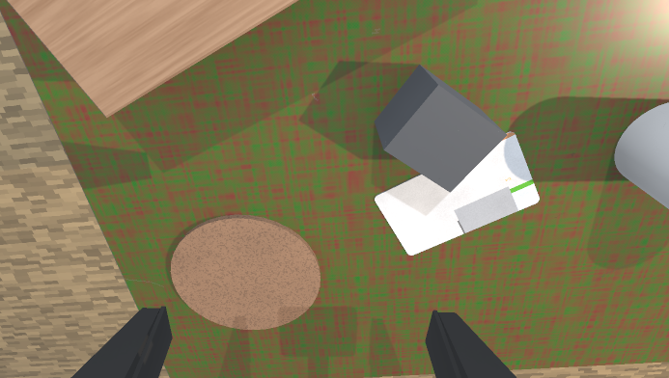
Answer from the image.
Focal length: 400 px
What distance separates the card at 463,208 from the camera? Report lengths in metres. 0.25 meters
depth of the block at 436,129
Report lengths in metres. 0.18 meters
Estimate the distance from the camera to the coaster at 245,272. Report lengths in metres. 0.27 meters
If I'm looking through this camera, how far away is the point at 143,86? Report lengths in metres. 0.15 meters
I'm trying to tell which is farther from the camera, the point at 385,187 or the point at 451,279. the point at 451,279
